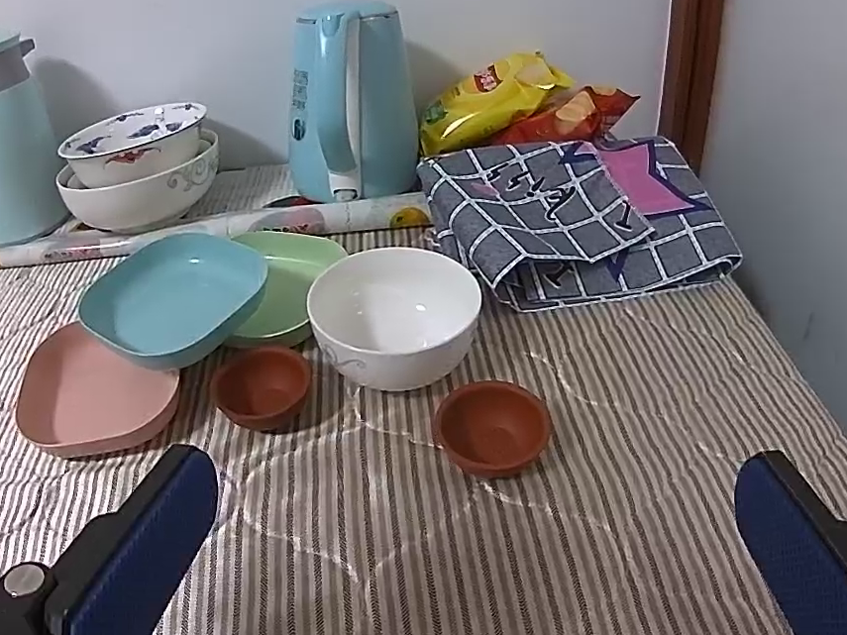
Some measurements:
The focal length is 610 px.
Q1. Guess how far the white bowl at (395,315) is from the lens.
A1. 46.4 cm

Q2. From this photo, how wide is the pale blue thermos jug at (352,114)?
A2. 12.8 cm

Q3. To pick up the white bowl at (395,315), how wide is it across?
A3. 11.8 cm

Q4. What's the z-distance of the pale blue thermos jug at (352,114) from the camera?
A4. 56.9 cm

